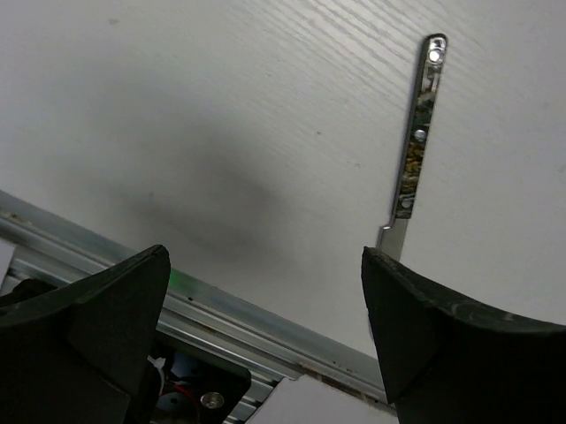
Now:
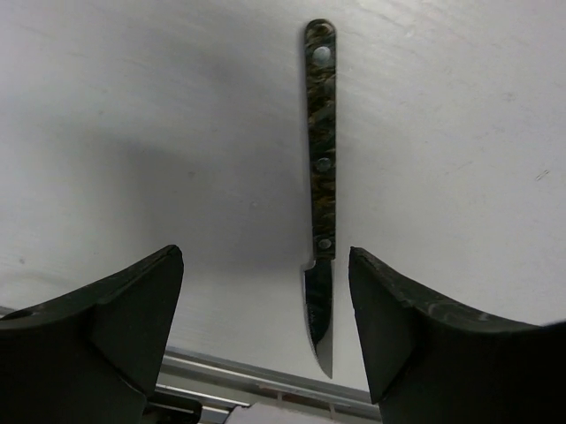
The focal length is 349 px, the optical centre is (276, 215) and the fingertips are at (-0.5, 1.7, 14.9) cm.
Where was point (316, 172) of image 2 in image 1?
[414, 140]
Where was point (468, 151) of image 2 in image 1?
[514, 143]
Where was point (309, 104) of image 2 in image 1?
[420, 89]
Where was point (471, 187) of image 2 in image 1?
[514, 173]
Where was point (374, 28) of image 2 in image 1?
[467, 46]
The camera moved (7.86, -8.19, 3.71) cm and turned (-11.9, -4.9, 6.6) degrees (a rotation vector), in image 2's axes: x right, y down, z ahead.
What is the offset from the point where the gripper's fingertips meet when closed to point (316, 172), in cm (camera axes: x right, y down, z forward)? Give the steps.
Same point in image 1: (414, 140)
Lens distortion: small
Corrected for the turn = (414, 140) rotated by (11.9, 4.9, -6.6) degrees = (447, 35)
Parallax in y = 35 - 172 = -137 px
Pixels from centre = 35 - 215 = -180 px
Depth = (focal length * move down - pixels from centre * move ahead) / parallax = (349 * (-8.19) - (-180) * 3.71) / (-137) = (-2858.31 - (-667.8)) / (-137) = -2190.51 / (-137) = 16.0 cm
Right of the camera = (x - centre x) * depth / focal length = (316 - 276) * 16.0 / 349 = 1.8 cm
Down from the camera = (y - centre y) * depth / focal length = (172 - 215) * 16.0 / 349 = -2.0 cm
Offset = (right, down, depth) - fingertips = (1.8, -2.0, 16.0) - (-0.5, 1.7, 14.9) = (2.3, -3.7, 1.1) cm
Would closing now pinch that exact spot? no
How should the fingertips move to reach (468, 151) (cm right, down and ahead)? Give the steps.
Same point in image 1: (514, 143)
Lens distortion: small
Corrected for the turn = (514, 143) rotated by (11.9, 4.9, -6.6) degrees = (567, 21)
Parallax in y = 21 - 151 = -130 px
Pixels from centre = 21 - 215 = -194 px
Depth = (focal length * move down - pixels from centre * move ahead) / parallax = (349 * (-8.19) - (-194) * 3.71) / (-130) = (-2858.31 - (-719.74)) / (-130) = -2138.57 / (-130) = 16.5 cm
Right of the camera = (x - centre x) * depth / focal length = (468 - 276) * 16.5 / 349 = 9.1 cm
Down from the camera = (y - centre y) * depth / focal length = (151 - 215) * 16.5 / 349 = -3.0 cm
Offset = (right, down, depth) - fingertips = (9.1, -3.0, 16.5) - (-0.5, 1.7, 14.9) = (9.6, -4.7, 1.6) cm
Would closing now pinch that exact spot? no
